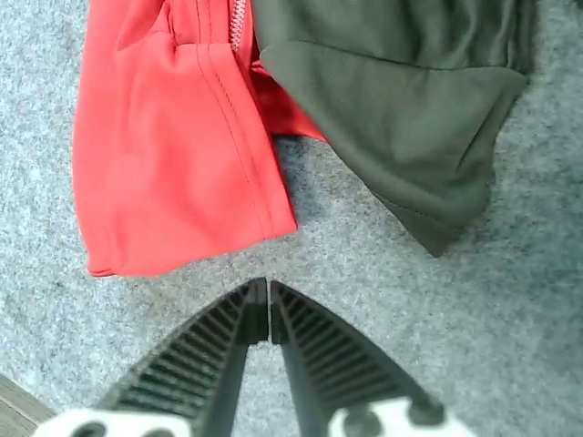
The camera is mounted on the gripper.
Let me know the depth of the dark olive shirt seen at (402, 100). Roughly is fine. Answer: 186 mm
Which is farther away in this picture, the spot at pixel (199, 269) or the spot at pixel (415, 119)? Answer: The spot at pixel (199, 269)
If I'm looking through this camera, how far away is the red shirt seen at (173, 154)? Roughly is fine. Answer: 201 mm
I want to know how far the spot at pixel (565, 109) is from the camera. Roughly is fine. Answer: 189 mm
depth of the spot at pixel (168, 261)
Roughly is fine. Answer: 203 mm
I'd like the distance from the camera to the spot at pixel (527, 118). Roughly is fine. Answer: 194 mm
